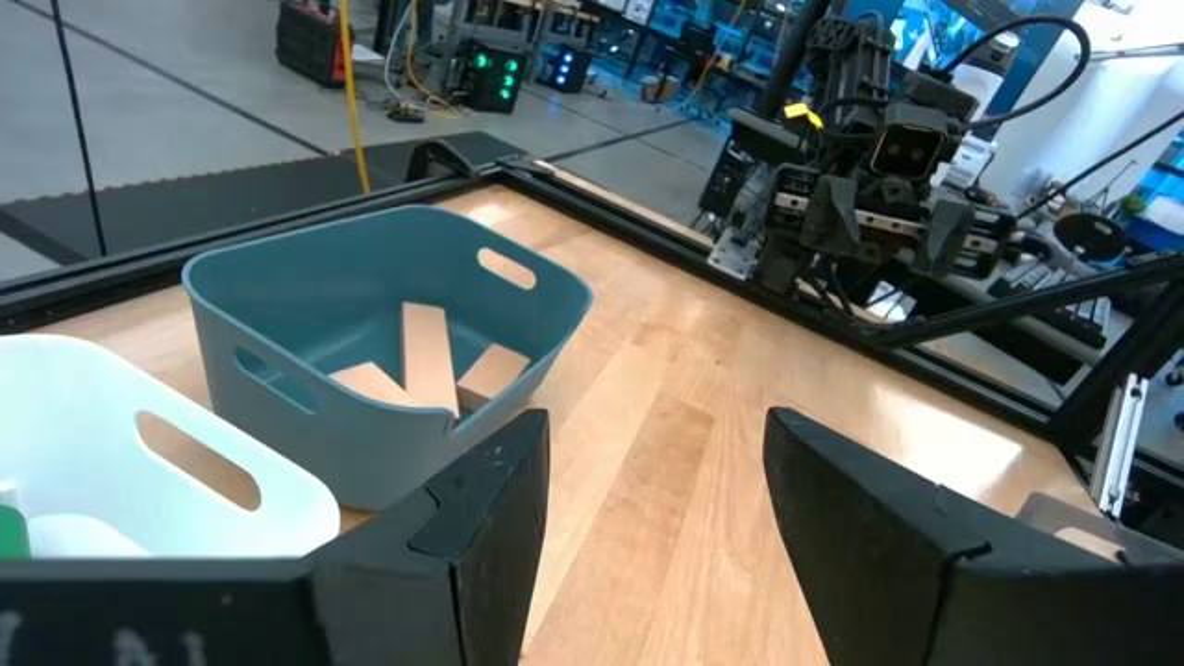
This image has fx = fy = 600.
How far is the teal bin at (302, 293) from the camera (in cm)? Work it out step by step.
Actual size ≈ 21.2 cm
Edge pixels: (211, 399), (586, 311)
Apparent size = √((586 − 211)² + (399 − 311)²) = 385 px
Depth = focal length × actual size ÷ apparent size = 600 × 21.2 ÷ 385 = 33.0 cm
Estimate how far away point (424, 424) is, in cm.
24.5
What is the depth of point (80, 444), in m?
0.221
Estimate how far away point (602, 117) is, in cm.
506.1
